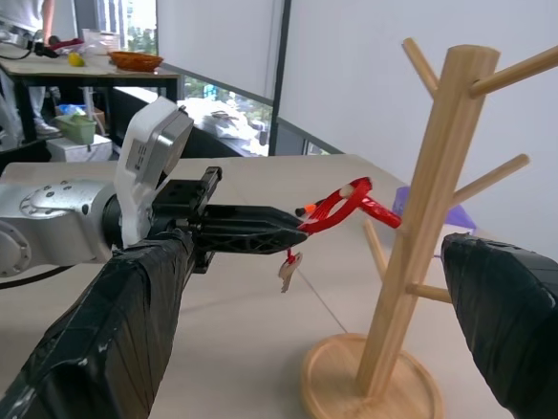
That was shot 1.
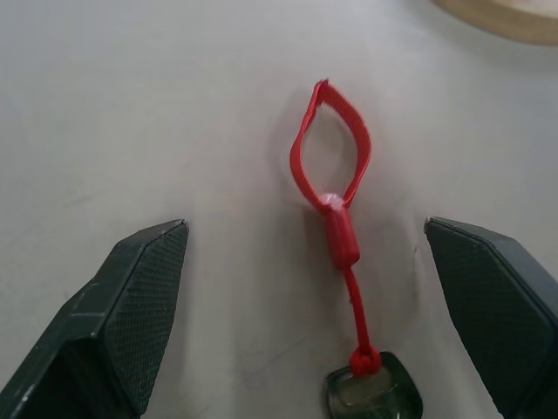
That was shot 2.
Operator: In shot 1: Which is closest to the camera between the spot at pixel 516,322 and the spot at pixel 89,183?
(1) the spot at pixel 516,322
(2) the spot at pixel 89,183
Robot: 1
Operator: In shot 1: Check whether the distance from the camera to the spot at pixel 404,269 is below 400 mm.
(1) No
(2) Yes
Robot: 2
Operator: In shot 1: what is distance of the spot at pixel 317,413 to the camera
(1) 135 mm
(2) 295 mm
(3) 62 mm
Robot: 2
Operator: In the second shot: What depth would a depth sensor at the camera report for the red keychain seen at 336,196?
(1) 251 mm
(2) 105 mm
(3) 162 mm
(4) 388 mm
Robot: 2
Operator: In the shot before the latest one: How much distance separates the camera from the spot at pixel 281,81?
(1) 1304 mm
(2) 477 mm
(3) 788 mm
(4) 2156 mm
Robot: 1
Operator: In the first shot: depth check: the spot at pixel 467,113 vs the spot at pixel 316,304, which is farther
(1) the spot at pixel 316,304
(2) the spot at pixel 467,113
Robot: 1
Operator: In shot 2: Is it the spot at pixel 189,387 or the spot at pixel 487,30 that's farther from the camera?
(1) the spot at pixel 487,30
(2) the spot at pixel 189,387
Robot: 1
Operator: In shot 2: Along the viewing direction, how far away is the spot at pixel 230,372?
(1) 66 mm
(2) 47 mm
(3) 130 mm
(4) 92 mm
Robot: 4
